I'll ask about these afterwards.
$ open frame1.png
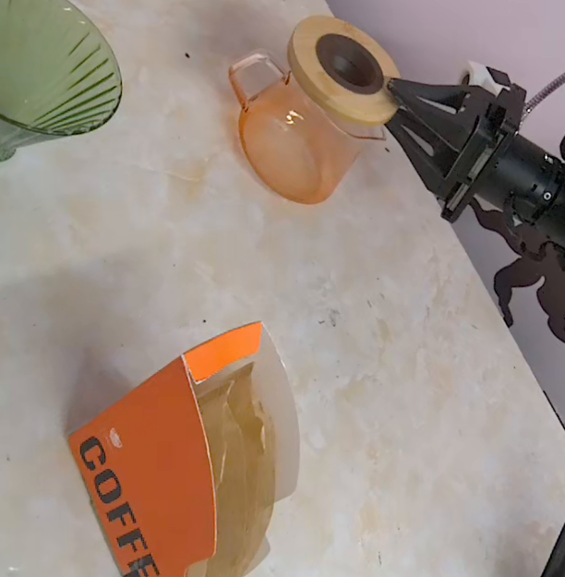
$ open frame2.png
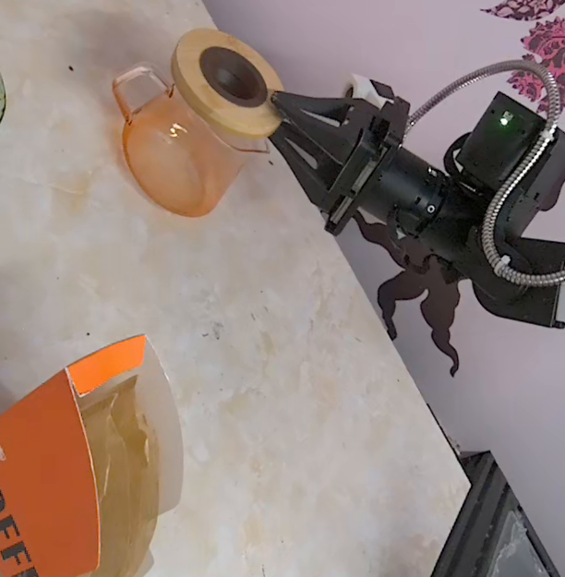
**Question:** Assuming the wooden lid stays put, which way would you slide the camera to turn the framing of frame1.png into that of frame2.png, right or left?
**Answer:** right

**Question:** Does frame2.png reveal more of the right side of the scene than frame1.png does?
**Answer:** yes

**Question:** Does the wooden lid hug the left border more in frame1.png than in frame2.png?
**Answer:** no

